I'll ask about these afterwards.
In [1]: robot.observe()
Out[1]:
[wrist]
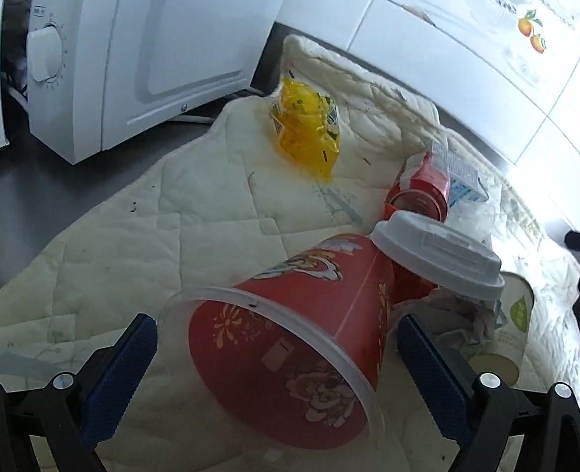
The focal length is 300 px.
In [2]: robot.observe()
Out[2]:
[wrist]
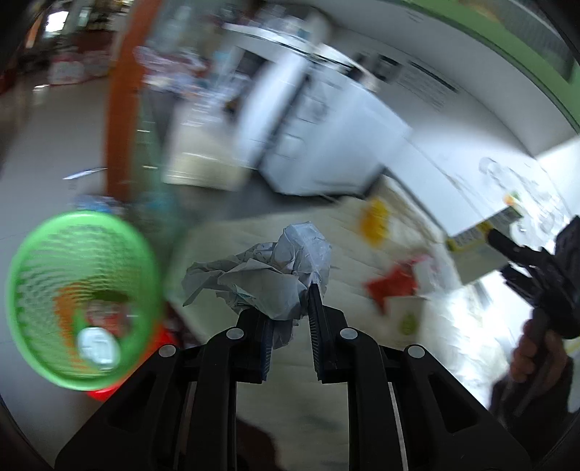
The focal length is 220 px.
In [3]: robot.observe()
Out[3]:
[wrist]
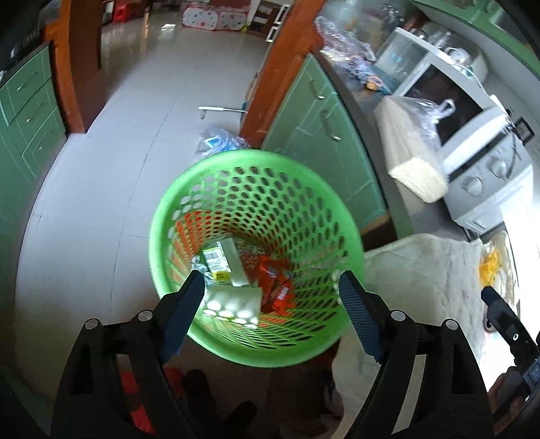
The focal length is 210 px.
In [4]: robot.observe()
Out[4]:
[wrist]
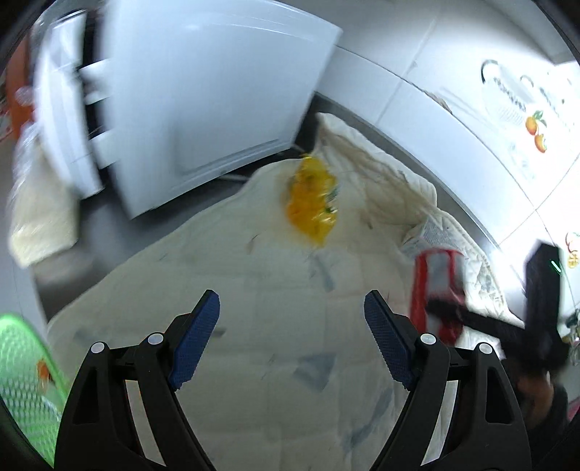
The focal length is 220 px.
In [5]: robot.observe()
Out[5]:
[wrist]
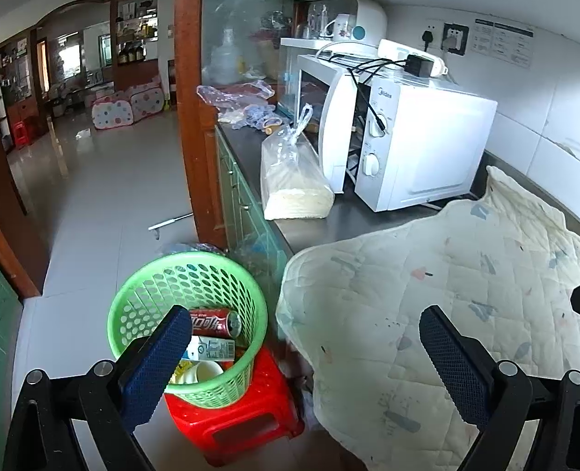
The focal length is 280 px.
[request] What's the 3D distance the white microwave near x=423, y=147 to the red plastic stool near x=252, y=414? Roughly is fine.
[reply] ~26 inches
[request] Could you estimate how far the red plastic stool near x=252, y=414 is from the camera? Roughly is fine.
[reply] ~22 inches
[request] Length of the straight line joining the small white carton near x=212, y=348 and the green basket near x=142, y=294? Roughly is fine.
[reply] ~7 inches
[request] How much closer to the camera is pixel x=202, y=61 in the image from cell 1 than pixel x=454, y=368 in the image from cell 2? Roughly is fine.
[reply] 3 inches
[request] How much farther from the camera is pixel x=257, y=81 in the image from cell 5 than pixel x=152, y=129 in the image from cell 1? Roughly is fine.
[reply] 27 inches
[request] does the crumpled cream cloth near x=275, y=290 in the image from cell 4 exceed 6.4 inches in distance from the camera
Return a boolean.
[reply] true
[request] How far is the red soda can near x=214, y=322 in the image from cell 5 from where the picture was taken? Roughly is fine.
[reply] ~20 inches
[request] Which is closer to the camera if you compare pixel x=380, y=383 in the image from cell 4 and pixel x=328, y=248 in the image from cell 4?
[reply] pixel x=380, y=383 in the image from cell 4
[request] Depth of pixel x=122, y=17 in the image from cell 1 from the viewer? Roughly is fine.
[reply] ~5 inches
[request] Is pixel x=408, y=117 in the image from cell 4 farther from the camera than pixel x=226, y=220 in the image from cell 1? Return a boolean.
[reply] true
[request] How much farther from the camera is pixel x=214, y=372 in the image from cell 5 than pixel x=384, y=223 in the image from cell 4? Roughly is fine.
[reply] 4 inches
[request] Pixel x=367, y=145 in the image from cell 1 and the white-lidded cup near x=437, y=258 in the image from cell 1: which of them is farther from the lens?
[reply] pixel x=367, y=145 in the image from cell 1
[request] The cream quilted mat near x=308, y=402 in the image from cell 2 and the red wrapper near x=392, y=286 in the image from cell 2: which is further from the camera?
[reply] the red wrapper
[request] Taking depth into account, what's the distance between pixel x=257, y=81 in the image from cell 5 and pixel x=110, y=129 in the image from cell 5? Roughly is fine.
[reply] ~131 inches
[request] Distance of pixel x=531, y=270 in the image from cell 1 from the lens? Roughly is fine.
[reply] ~17 inches
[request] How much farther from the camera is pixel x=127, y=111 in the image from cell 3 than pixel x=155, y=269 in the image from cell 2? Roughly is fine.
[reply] 30 inches
